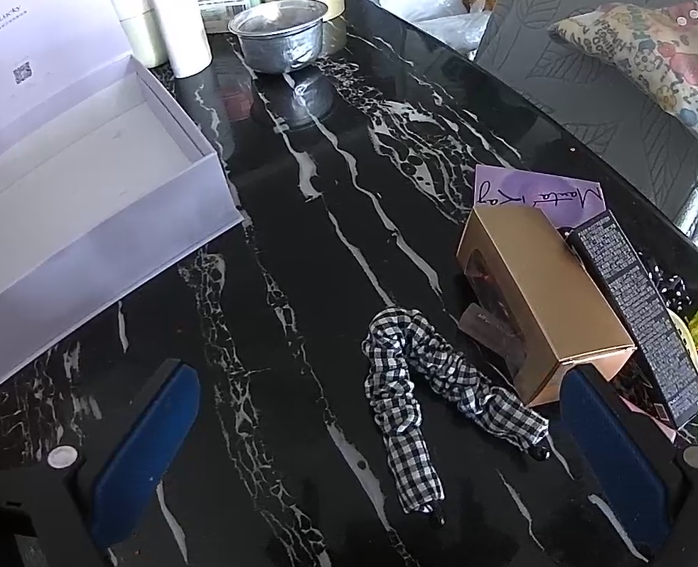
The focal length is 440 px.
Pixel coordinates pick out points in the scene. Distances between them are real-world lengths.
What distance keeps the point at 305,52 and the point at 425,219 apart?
0.716 ft

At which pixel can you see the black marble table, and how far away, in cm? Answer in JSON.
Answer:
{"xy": [304, 197], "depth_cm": 28.9}

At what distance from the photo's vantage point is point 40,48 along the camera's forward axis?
30.0 cm

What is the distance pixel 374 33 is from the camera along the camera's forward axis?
42.9cm

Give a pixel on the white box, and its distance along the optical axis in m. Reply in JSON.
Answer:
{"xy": [77, 211], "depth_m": 0.299}

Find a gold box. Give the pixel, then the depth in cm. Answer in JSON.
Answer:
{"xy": [546, 294], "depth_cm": 17.4}

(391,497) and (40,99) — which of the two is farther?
(40,99)

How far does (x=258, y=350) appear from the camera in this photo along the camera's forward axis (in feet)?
0.749

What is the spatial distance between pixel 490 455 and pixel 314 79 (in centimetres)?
34.7

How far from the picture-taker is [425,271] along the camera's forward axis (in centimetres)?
24.8

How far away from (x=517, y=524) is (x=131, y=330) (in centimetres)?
23.2

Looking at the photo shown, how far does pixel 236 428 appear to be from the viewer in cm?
20.5

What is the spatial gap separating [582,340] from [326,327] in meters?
0.130

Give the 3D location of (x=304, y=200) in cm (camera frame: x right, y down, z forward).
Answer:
(-3.0, -5.5, 28.7)

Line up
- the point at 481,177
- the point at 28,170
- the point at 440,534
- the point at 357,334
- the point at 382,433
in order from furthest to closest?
the point at 28,170 > the point at 481,177 > the point at 357,334 > the point at 382,433 > the point at 440,534

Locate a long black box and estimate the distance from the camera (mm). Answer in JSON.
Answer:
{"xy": [636, 308], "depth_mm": 177}

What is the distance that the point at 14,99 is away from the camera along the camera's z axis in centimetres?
29.4

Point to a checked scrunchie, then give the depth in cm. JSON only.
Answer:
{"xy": [394, 393], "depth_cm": 18.9}

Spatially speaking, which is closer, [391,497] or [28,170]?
[391,497]

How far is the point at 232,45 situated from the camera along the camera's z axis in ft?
1.445

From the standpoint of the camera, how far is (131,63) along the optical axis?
1.116ft

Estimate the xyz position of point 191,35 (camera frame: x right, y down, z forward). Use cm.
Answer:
(-16.9, -25.1, 37.9)
